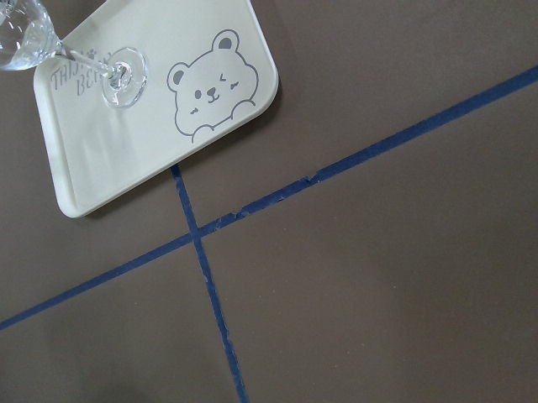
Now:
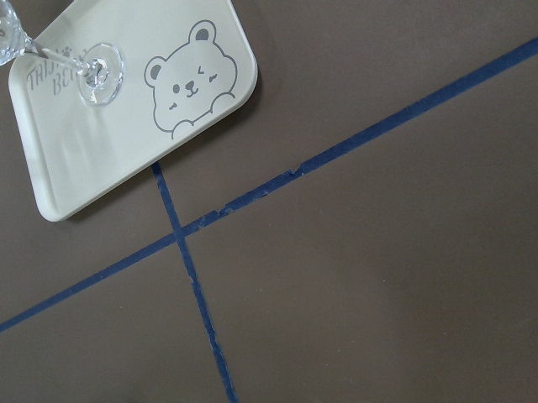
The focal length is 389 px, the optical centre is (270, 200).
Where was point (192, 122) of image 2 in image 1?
[213, 127]
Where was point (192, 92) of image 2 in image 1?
[213, 98]
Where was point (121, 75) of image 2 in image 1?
[144, 79]
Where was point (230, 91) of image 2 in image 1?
[251, 99]
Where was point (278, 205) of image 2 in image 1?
[294, 210]
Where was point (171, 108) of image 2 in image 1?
[192, 113]
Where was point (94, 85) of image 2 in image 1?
[118, 87]
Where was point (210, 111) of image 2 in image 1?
[230, 117]
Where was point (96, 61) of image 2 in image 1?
[120, 65]
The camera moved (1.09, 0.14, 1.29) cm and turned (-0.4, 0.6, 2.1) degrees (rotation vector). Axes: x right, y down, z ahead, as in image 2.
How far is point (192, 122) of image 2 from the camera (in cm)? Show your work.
Match in image 1: (213, 127)
Lens distortion: small
Without the rotation = (213, 127) rotated by (0.4, -0.6, -2.1) degrees = (206, 126)
Shift in x = 206 − 192 = 14 px
Pixels from centre = 206 − 270 = -64 px
Depth = (focal length × move right − pixels from centre × move ahead) ÷ shift = (389 × 1.09 − (-64) × 1.29) ÷ 14 = (424.01 − (-82.56)) ÷ 14 = 506.57 ÷ 14 = 36.2 cm
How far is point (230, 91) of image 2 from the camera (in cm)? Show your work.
Match in image 1: (251, 99)
Lens distortion: small
Without the rotation = (251, 99) rotated by (0.4, -0.6, -2.1) degrees = (243, 97)
Shift in x = 243 − 230 = 13 px
Pixels from centre = 243 − 270 = -27 px
Depth = (focal length × move right − pixels from centre × move ahead) ÷ shift = (389 × 1.09 − (-27) × 1.29) ÷ 13 = (424.01 − (-34.83)) ÷ 13 = 458.84 ÷ 13 = 35.3 cm
